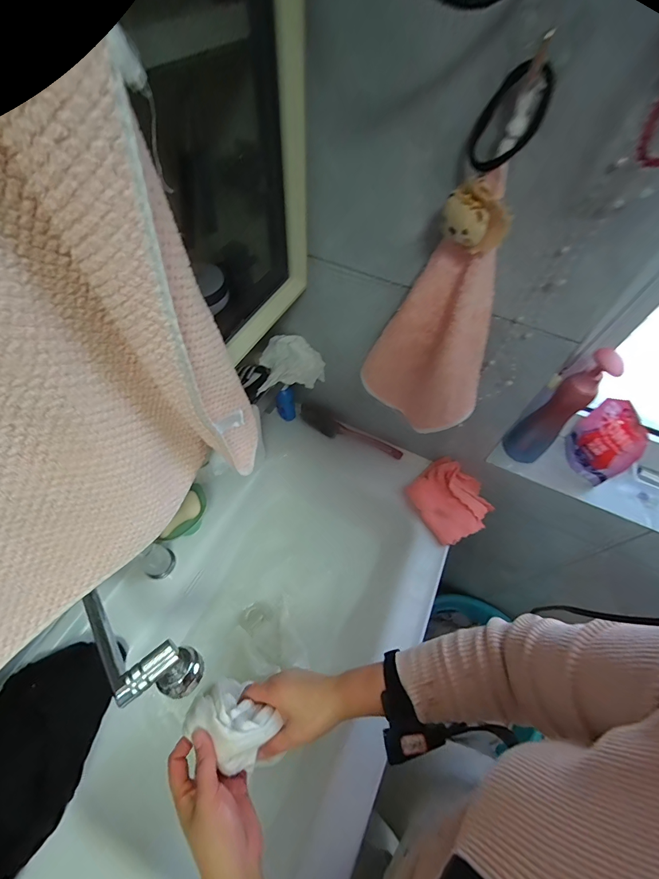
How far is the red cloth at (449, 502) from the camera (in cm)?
68.1
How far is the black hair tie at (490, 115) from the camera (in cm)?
29.1
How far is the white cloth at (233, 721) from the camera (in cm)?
41.4
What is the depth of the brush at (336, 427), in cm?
74.0
